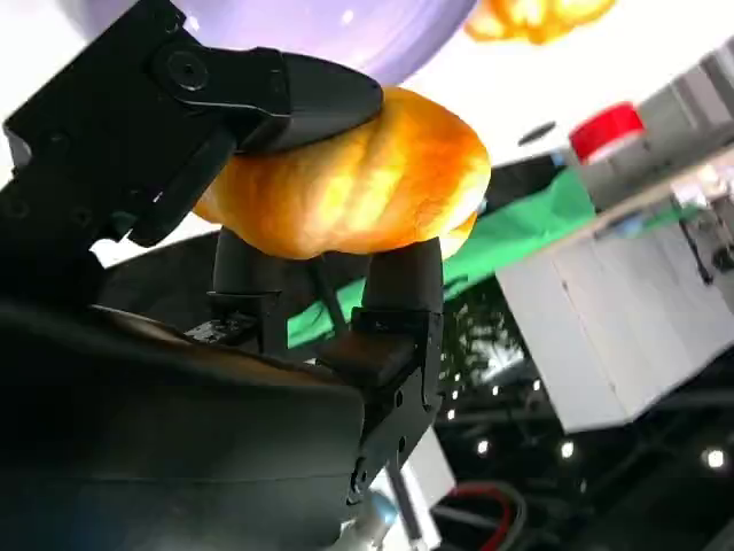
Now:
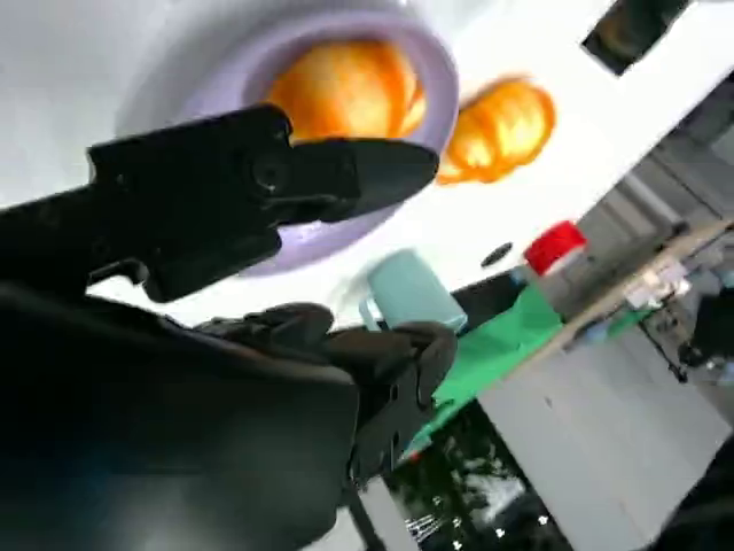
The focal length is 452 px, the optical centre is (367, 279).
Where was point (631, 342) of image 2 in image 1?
[665, 239]
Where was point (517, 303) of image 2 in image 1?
[551, 187]
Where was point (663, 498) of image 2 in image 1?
[652, 386]
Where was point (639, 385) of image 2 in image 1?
[661, 282]
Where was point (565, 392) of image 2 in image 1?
[584, 279]
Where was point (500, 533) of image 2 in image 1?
[496, 391]
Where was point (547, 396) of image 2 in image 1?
[565, 281]
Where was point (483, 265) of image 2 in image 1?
[520, 143]
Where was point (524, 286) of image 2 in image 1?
[562, 169]
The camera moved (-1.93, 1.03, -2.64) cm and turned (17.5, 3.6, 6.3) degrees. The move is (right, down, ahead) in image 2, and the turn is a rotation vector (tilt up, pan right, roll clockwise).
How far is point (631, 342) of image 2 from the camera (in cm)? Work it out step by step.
Same point in image 1: (665, 239)
Lens distortion: small
With the camera's turn undone = (665, 239) rotated by (-17.5, -3.6, -6.3) degrees = (630, 347)
Disparity in y = 347 - 342 = 5 px, too small to triangulate
Estimated depth ≈ 275.8 cm
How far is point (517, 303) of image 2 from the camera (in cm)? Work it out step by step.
Same point in image 1: (551, 187)
Lens distortion: small
With the camera's turn undone = (551, 187) rotated by (-17.5, -3.6, -6.3) degrees = (512, 309)
Disparity in y = 309 - 303 = 6 px, too small to triangulate
Estimated depth ≈ 106.0 cm
